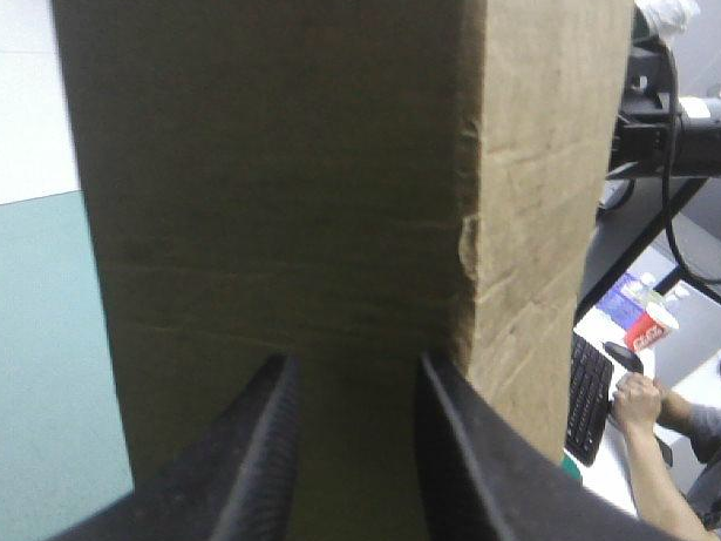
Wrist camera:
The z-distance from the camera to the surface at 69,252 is 24.2 inches.
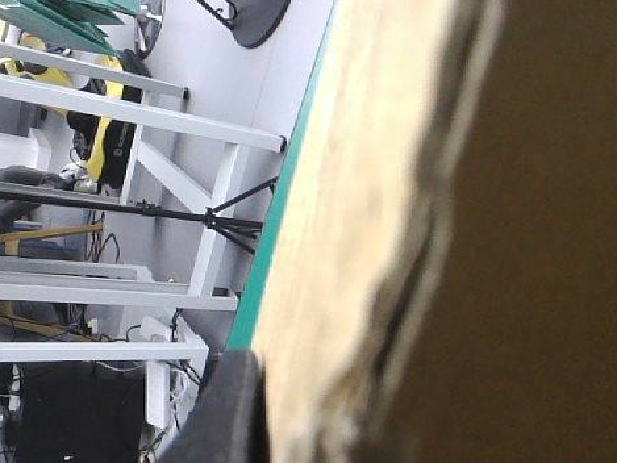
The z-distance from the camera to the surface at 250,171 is 85.7 inches.
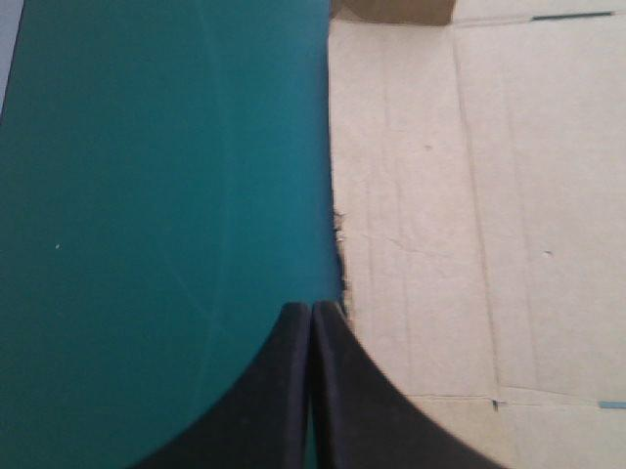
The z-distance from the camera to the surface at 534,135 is 13.3 inches.
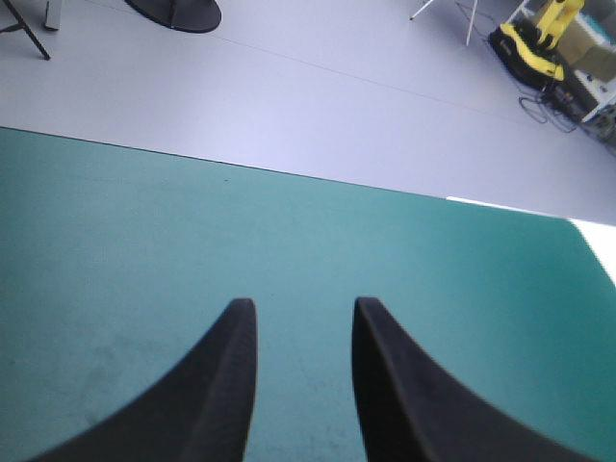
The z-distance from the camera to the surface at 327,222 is 22.9 inches.
